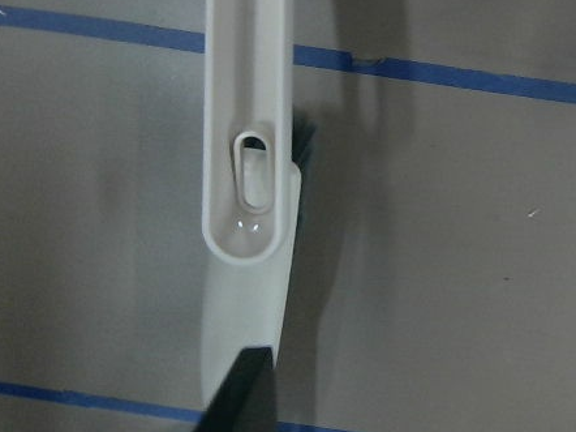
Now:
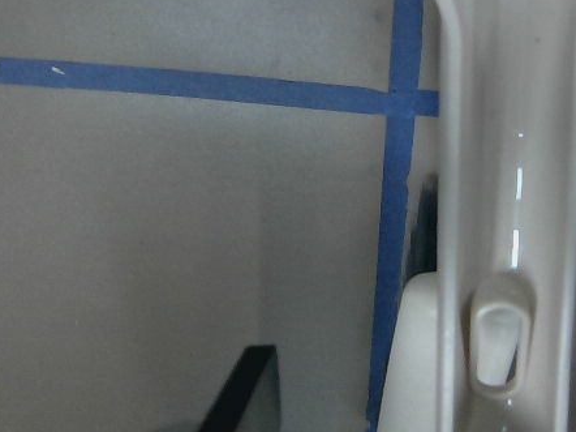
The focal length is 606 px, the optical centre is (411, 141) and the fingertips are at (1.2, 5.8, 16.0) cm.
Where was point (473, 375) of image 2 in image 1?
[240, 194]
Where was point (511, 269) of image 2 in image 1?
[265, 120]
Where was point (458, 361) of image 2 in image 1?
[229, 182]
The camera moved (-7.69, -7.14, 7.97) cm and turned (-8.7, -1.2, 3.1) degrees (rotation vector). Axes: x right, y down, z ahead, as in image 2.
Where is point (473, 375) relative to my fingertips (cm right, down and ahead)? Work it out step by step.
Match in image 1: (240, 194)
Lens distortion: small
Without the rotation = (240, 194) rotated by (8.7, 1.2, -3.1) degrees = (255, 111)
Shift in y = 111 − 375 = -264 px
Pixels from centre = 111 − 141 = -30 px
Depth = (focal length × move down − pixels from centre × move ahead) / shift = (606 × (-7.14) − (-30) × 7.97) / (-264) = (-4326.84 − (-239.1)) / (-264) = -4087.74 / (-264) = 15.5 cm
Right of the camera = (x − centre x) × depth / focal length = (473 − 411) × 15.5 / 606 = 1.6 cm
Down from the camera = (y − centre y) × depth / focal length = (375 − 141) × 15.5 / 606 = 6.0 cm
Offset = (right, down, depth) − fingertips = (1.6, 6.0, 15.5) − (1.2, 5.8, 16.0) = (0.4, 0.2, -0.5) cm
If I closed now, would that point be between the fingertips? yes
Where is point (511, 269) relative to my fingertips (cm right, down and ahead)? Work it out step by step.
Match in image 1: (265, 120)
Lens distortion: small
Without the rotation = (265, 120) rotated by (8.7, 1.2, -3.1) degrees = (273, 35)
Shift in x = 273 − 511 = -238 px
Pixels from centre = 273 − 411 = -138 px
Depth = (focal length × move right − pixels from centre × move ahead) / shift = (606 × (-7.69) − (-138) × 7.97) / (-238) = (-4660.14 − (-1099.86)) / (-238) = -3560.28 / (-238) = 15.0 cm
Right of the camera = (x − centre x) × depth / focal length = (511 − 411) × 15.0 / 606 = 2.5 cm
Down from the camera = (y − centre y) × depth / focal length = (269 − 141) × 15.0 / 606 = 3.2 cm
Offset = (right, down, depth) − fingertips = (2.5, 3.2, 15.0) − (1.2, 5.8, 16.0) = (1.3, -2.6, -1.0) cm
If I closed now, would that point be between the fingertips? no
